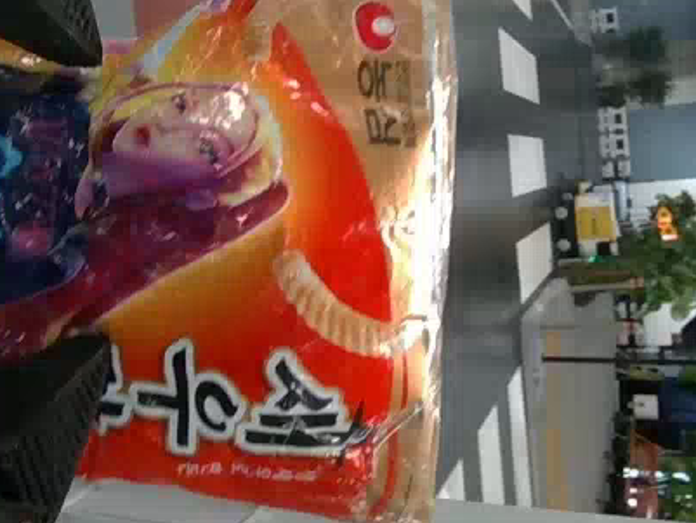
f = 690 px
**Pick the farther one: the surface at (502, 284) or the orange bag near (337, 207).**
surface at (502, 284)

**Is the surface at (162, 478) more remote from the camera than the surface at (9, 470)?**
Yes.

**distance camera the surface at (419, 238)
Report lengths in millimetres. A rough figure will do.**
176

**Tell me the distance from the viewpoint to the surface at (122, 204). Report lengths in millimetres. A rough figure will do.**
163

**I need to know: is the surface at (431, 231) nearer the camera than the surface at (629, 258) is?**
Yes.

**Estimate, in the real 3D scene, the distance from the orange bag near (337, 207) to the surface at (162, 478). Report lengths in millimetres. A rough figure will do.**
83

